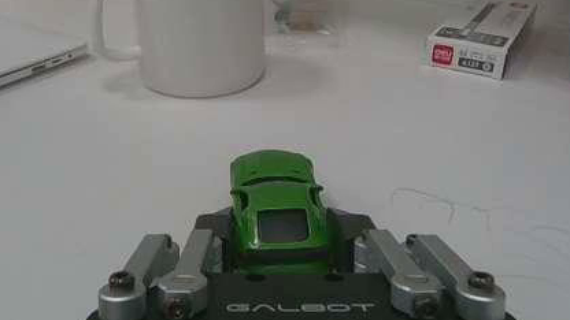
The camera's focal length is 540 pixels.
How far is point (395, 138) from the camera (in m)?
0.31
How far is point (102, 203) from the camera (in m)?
0.25
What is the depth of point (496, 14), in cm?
45.3
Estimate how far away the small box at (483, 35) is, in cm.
39.6
